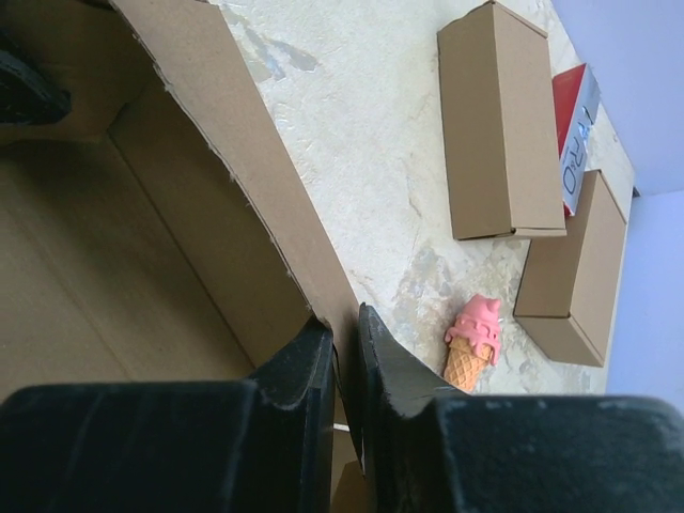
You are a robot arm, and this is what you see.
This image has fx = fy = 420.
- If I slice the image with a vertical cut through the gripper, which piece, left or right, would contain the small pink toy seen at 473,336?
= right
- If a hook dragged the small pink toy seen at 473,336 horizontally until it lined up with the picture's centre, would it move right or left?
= left
